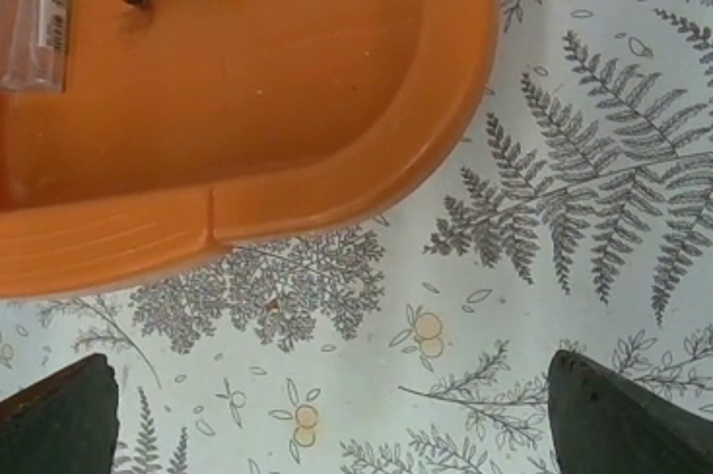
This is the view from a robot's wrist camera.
What direction, left or right, puts the gripper in line with the orange tray at <298, 76>?
=> Left.
